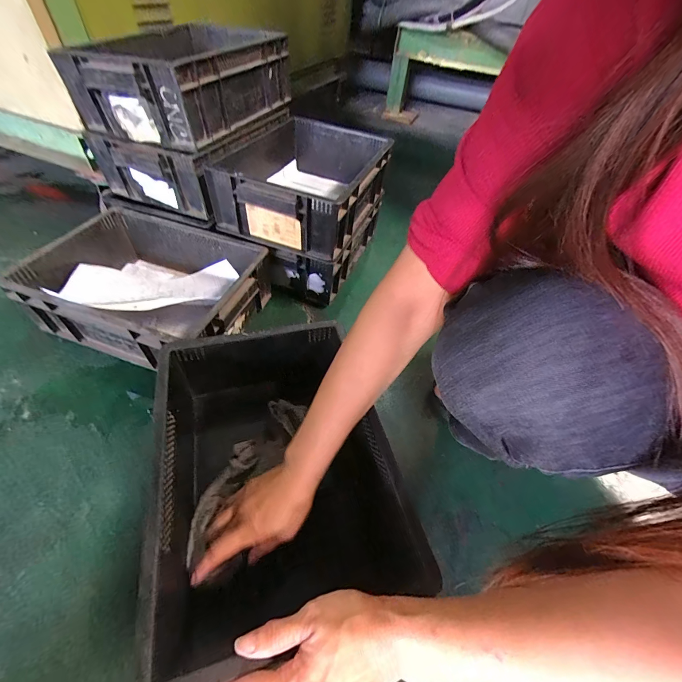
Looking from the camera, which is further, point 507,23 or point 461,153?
point 507,23

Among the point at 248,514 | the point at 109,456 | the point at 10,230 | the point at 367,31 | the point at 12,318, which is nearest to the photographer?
the point at 248,514

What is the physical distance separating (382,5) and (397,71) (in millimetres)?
228

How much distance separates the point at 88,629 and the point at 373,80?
85.38 inches

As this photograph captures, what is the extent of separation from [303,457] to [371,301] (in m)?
0.174

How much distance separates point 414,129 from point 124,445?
5.671 feet

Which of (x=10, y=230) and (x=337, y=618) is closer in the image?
(x=337, y=618)

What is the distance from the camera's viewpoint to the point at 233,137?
58.7 cm

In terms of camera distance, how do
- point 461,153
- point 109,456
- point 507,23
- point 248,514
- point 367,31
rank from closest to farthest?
point 461,153 → point 248,514 → point 109,456 → point 507,23 → point 367,31

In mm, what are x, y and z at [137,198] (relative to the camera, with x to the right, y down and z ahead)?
(-409, -287, 646)

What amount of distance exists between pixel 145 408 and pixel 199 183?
0.390 meters

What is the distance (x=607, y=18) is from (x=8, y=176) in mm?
1376

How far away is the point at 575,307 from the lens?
164 millimetres

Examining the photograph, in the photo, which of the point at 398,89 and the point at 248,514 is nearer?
the point at 248,514

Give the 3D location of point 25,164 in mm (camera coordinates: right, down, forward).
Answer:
(-886, -496, 900)

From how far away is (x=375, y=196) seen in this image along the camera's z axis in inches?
28.55

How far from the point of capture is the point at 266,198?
512 mm

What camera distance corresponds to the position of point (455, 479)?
18.24 inches

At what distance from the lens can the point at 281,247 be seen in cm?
58.6

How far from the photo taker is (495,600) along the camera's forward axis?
0.691 ft

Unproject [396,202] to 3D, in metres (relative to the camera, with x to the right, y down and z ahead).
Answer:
(0.295, -0.742, 1.717)

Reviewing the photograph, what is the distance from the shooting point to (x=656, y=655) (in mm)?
154

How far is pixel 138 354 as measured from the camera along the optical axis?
518mm
